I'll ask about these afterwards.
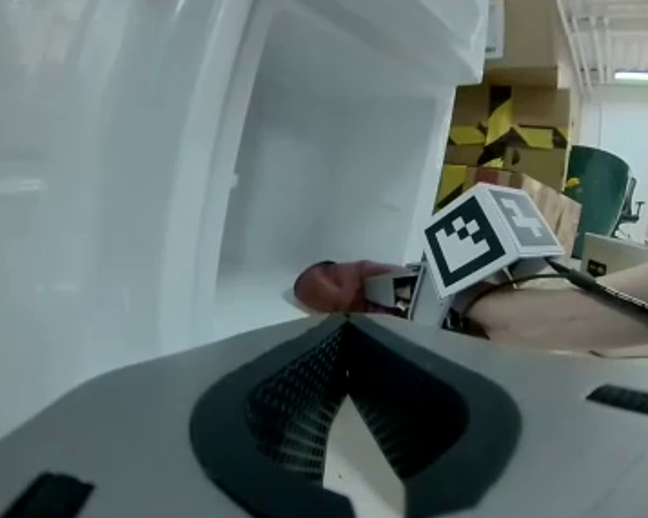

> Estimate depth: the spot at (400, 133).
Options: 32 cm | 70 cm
32 cm
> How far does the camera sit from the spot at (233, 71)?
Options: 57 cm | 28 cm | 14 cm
14 cm
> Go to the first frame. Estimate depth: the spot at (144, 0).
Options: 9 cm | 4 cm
9 cm
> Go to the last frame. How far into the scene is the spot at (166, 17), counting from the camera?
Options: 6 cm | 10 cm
10 cm
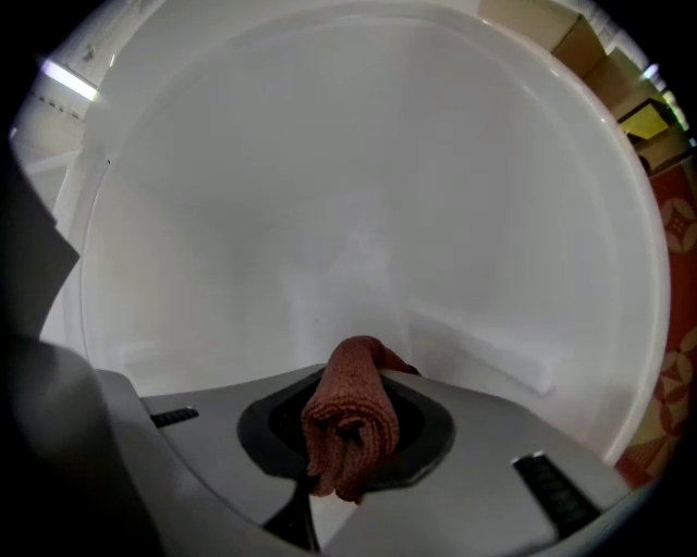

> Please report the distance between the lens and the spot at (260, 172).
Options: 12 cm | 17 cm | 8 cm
12 cm
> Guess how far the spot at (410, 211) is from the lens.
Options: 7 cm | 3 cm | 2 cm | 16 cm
16 cm
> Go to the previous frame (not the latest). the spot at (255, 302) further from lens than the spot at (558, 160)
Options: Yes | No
No
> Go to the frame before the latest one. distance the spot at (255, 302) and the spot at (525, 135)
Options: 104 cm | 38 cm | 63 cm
63 cm
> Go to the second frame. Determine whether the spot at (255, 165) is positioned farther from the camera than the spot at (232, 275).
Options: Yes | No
No
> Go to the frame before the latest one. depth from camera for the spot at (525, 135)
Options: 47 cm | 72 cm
47 cm
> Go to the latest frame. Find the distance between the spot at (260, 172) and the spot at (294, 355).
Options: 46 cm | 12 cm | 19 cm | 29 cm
19 cm
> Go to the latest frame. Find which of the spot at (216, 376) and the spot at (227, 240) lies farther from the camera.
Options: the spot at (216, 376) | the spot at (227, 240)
the spot at (227, 240)
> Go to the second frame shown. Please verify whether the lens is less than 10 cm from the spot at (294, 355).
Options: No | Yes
No
